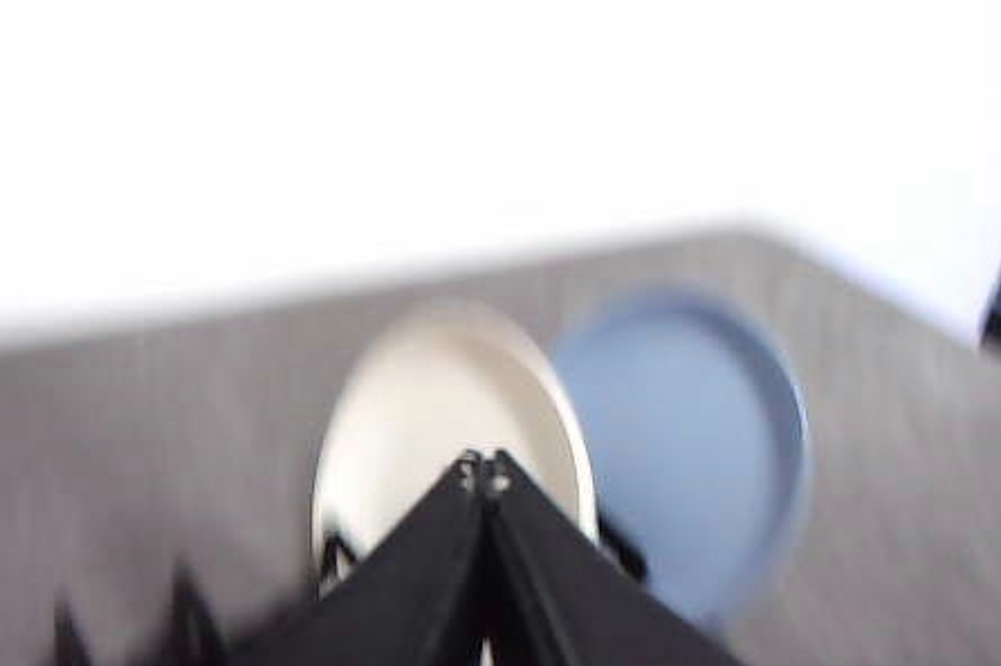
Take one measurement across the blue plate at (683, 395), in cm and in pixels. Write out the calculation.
True span ≈ 19.0 cm
Opposite edges: (650, 292), (746, 601)
Span in the image = √((746 − 650)² + (601 − 292)²) = 324 px
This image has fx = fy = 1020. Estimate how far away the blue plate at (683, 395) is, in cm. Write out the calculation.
Depth = focal length × true span ÷ span in the image = 1020 × 19.0 ÷ 324 = 59.8 cm
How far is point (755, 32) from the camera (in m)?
1.077
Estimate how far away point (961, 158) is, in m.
1.421
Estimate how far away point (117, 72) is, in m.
0.742
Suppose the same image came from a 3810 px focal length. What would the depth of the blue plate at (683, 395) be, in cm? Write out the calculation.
Depth = focal length × true span ÷ span in the image = 3810 × 19.0 ÷ 324 = 223.4 cm
